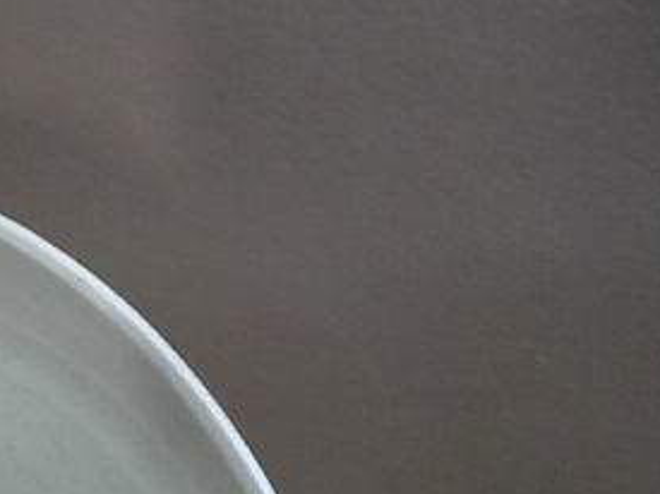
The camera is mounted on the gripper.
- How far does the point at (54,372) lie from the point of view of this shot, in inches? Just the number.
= 7.8
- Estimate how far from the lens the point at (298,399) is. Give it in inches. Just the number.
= 8.8
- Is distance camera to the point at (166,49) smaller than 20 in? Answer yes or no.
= Yes.
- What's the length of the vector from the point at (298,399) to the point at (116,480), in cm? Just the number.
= 4.5
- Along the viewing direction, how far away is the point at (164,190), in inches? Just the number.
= 9.1
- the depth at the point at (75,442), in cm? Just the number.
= 19.5
